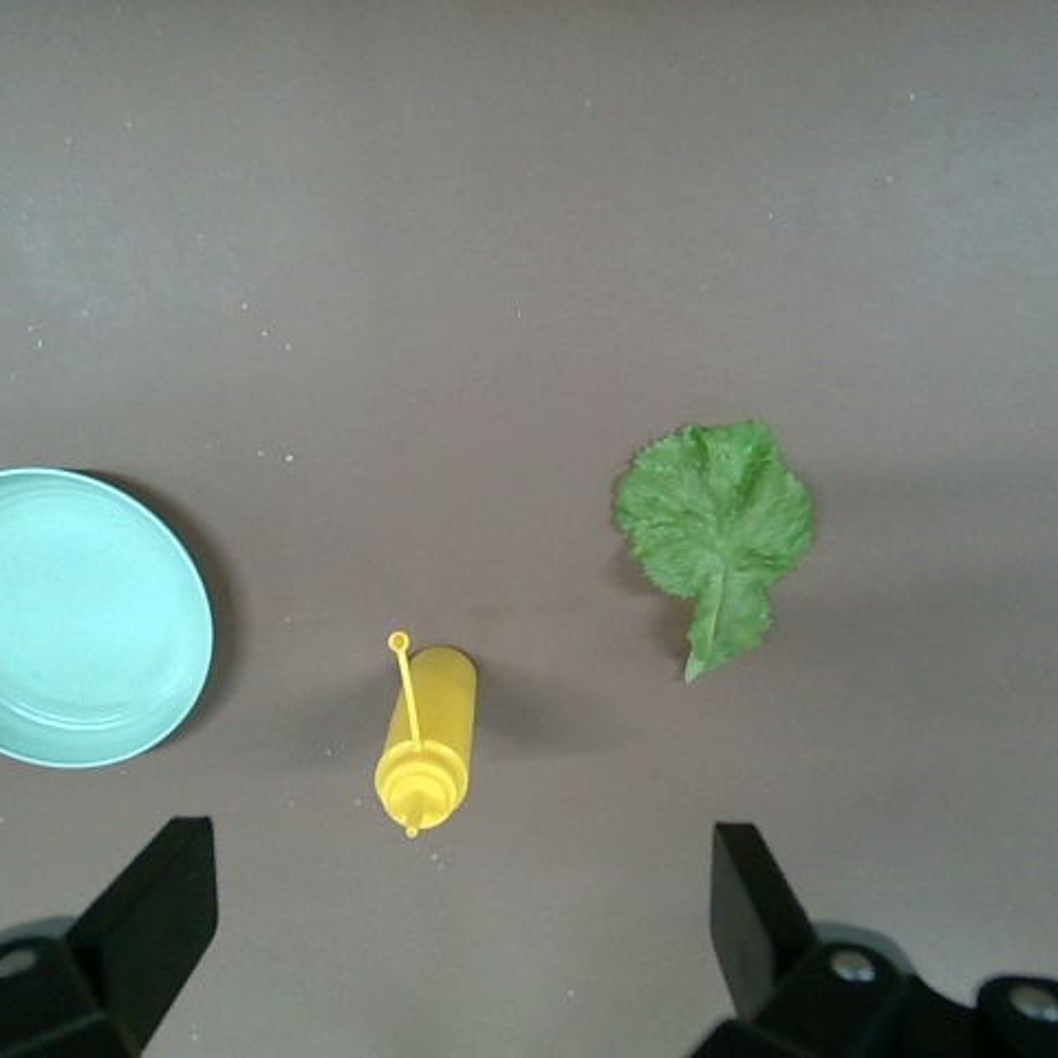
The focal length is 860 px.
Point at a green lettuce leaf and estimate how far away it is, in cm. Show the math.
Pixel: (713, 525)
Opposite edges: (678, 431), (766, 628)
Span in the image = √((766 − 678)² + (628 − 431)²) = 216 px
True span ≈ 14.2 cm
Distance from the camera = focal length × true span / span in the image = 860 × 14.2 / 216 = 56.5 cm
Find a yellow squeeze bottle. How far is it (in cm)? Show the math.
Pixel: (428, 741)
Opposite edges: (386, 732), (473, 741)
Span in the image = √((473 − 386)² + (741 − 732)²) = 87 px
True span ≈ 4.7 cm
Distance from the camera = focal length × true span / span in the image = 860 × 4.7 / 87 = 46.5 cm
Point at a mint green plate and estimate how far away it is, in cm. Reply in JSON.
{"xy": [54, 613], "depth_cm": 55.3}
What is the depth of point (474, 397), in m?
0.530
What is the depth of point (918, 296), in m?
0.520
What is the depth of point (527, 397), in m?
0.531
